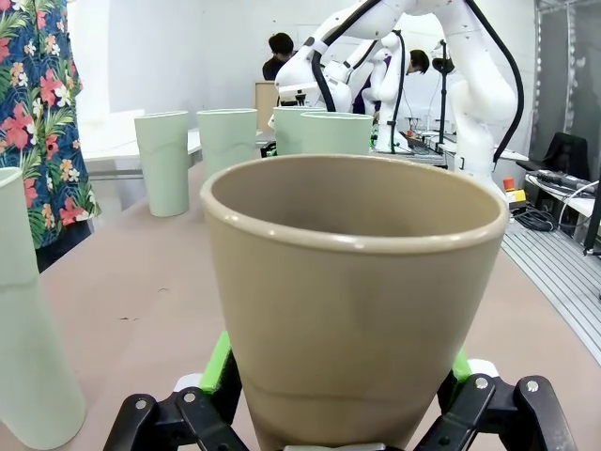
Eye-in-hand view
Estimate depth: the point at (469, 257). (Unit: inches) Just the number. 2.3
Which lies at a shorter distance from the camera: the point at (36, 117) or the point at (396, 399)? point at (396, 399)
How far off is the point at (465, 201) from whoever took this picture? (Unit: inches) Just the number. 3.5
